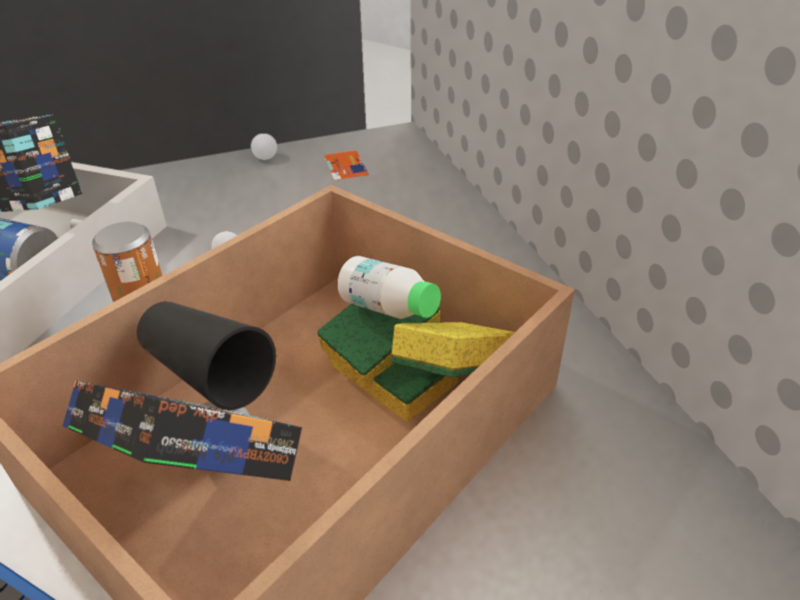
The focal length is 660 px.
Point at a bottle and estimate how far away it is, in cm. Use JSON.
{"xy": [387, 288], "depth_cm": 57.7}
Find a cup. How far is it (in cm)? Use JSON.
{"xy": [196, 346], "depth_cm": 50.5}
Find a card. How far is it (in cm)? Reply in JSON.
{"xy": [346, 165], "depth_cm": 102.3}
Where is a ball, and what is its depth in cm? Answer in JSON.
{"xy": [264, 146], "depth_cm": 101.6}
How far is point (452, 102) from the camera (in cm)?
97.3
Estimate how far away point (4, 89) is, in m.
1.217
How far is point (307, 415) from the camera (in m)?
0.623
